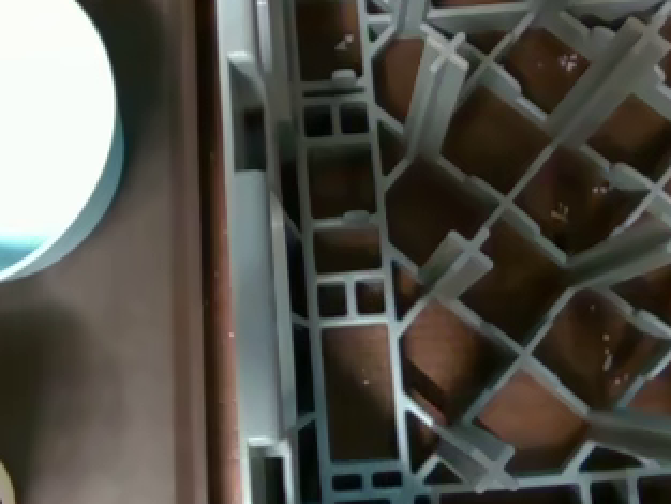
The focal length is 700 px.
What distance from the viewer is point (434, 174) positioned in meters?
0.26

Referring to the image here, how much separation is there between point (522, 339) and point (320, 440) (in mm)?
82

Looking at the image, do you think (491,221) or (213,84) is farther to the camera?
(213,84)

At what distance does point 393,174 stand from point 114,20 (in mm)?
132

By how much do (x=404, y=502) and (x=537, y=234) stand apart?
0.343 ft

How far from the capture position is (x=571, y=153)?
0.26m

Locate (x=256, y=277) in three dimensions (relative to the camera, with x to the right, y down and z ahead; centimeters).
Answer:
(-1.9, 0.6, 16.5)

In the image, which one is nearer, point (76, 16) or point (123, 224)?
point (76, 16)

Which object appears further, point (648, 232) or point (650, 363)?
point (650, 363)

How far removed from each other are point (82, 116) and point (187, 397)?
0.381 ft

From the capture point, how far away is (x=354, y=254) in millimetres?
252

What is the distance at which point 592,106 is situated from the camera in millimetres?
222

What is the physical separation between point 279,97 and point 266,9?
0.091 ft

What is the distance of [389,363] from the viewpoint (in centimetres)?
24.8

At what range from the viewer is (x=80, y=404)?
256 mm

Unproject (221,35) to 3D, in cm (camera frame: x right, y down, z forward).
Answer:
(-2.9, -5.5, 17.6)

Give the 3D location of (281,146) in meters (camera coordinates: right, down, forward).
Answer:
(-0.017, -0.034, 0.223)

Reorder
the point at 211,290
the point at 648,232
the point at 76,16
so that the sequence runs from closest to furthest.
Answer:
1. the point at 648,232
2. the point at 76,16
3. the point at 211,290

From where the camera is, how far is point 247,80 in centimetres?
18.0

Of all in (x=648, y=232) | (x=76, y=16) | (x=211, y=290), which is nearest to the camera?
(x=648, y=232)

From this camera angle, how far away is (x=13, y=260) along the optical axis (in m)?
0.26

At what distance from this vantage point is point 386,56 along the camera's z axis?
271 mm

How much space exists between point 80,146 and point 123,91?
28 millimetres
